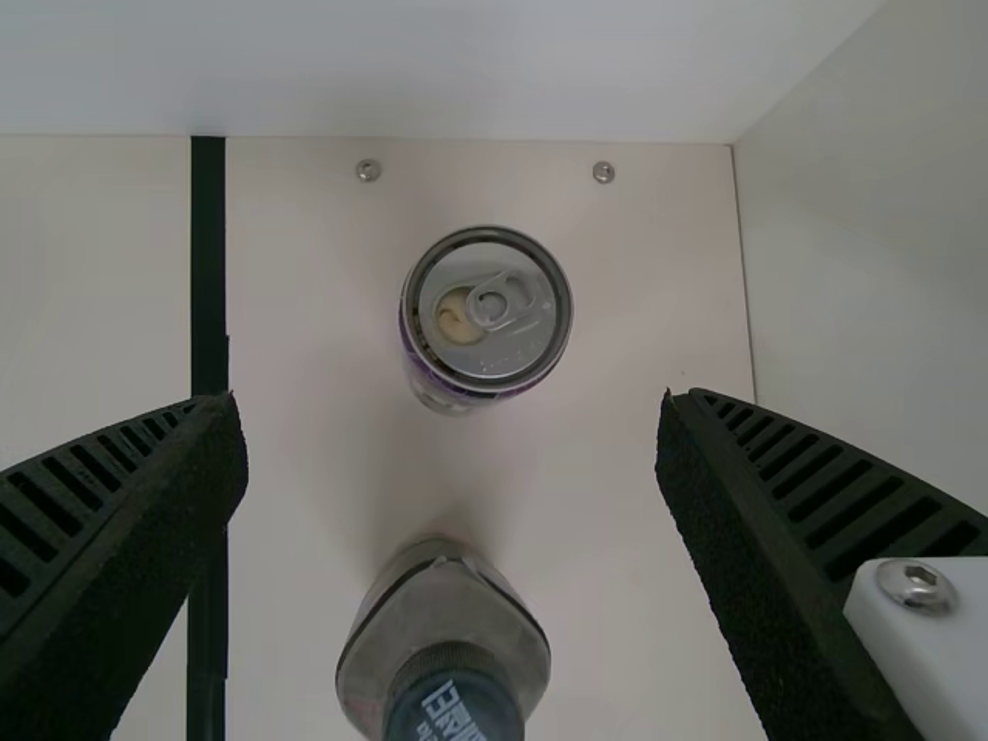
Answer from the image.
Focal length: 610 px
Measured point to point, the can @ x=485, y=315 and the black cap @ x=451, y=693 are 109 mm apart.
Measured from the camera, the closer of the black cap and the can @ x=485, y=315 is the black cap.
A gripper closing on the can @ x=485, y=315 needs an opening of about 56 mm.
